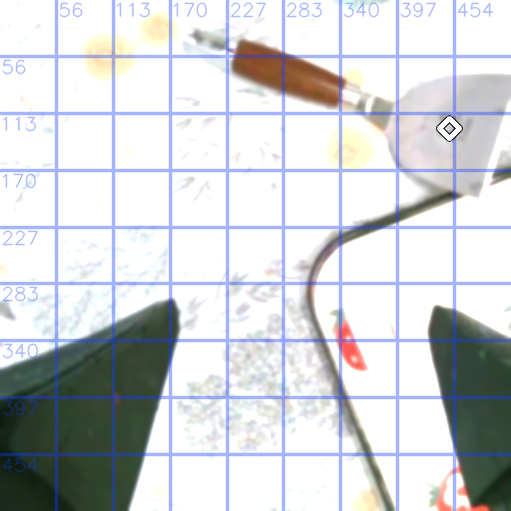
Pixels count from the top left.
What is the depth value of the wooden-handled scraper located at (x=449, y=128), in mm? about 316 mm
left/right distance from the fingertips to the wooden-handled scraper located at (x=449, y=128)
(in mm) 101 mm right
